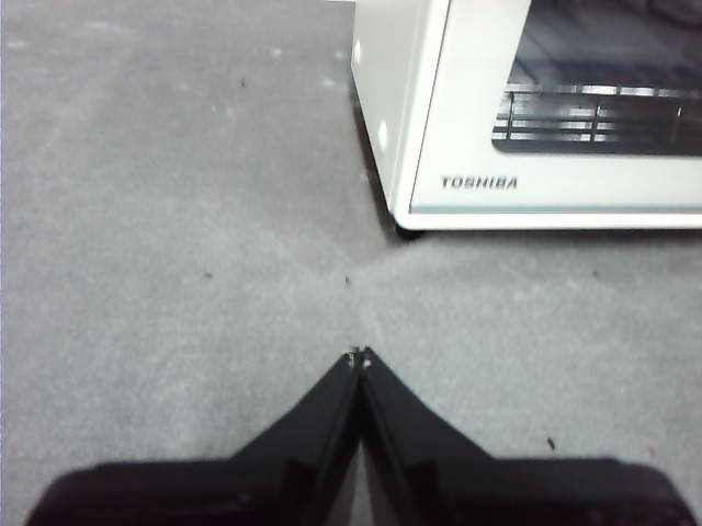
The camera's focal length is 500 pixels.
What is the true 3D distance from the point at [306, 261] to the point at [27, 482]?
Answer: Around 15.4 centimeters
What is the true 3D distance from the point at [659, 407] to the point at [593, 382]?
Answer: Around 2.9 centimeters
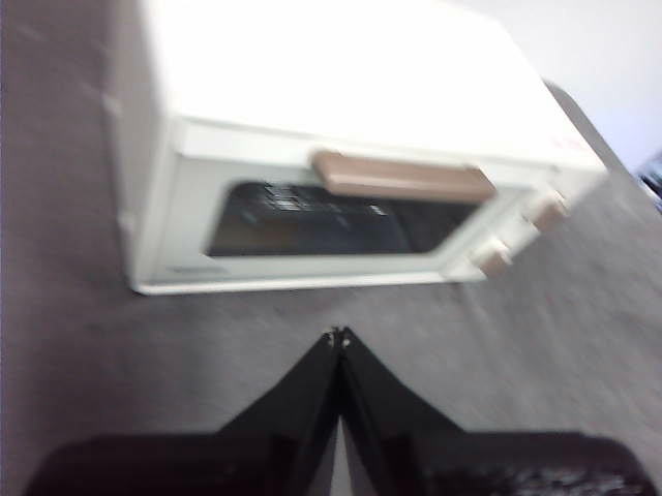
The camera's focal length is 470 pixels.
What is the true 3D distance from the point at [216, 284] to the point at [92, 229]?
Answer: Around 11.7 centimeters
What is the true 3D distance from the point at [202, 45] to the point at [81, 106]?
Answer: Around 27.5 centimeters
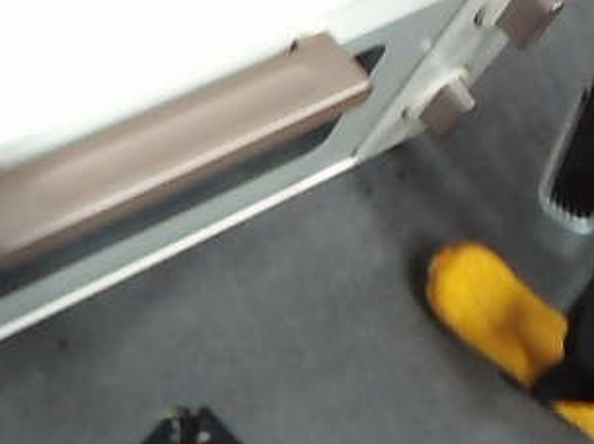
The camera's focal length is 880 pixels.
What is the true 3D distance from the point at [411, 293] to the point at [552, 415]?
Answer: Around 9.6 centimeters
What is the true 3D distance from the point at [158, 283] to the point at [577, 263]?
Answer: Around 24.3 centimeters
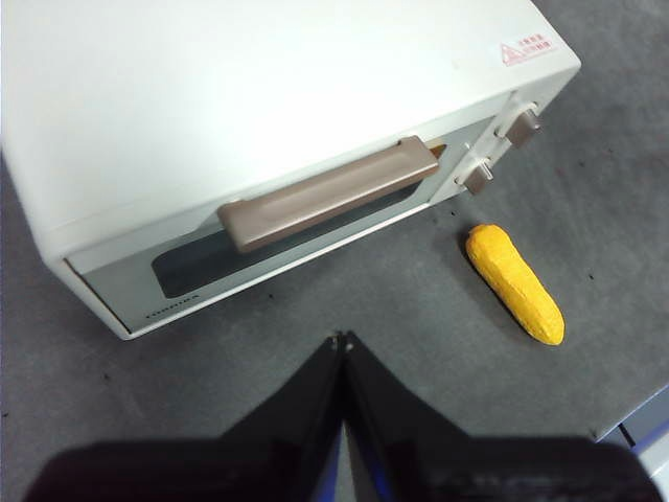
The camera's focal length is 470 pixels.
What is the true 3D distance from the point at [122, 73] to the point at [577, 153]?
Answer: Around 52.6 centimeters
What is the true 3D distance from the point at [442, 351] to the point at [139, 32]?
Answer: Around 35.3 centimeters
